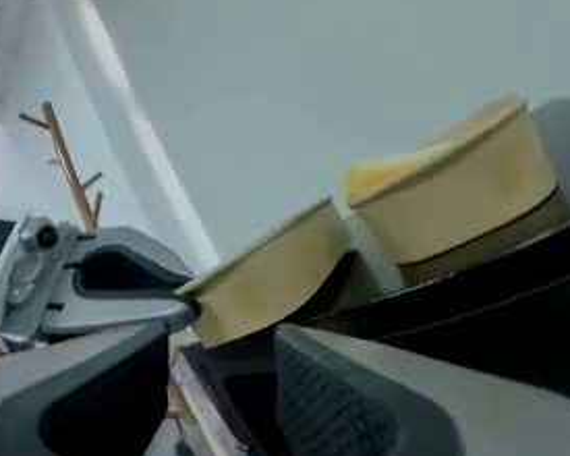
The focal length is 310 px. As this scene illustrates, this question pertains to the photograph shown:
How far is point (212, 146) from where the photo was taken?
997 mm

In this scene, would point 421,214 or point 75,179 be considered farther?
point 75,179

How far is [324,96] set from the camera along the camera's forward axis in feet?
2.54

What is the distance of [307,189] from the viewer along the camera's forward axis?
0.89 metres

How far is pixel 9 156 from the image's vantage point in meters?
1.65

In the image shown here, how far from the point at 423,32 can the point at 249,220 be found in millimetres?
730

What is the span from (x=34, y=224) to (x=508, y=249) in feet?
0.90

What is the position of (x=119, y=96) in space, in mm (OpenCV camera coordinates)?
(-643, -512, 1045)

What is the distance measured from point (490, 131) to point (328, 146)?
0.71m

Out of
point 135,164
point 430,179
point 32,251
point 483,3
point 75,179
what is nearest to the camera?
point 430,179

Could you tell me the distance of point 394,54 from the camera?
26.21 inches

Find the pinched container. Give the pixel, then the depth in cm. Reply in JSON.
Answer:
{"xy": [270, 255], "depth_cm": 18.8}

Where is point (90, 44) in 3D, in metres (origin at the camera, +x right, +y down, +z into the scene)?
(-0.804, -0.767, 1.010)

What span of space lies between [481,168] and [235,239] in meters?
0.99

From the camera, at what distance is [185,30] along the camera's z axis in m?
0.88

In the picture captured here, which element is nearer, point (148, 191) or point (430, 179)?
point (430, 179)

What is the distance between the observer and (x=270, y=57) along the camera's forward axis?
797mm

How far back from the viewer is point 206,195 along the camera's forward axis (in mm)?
1082
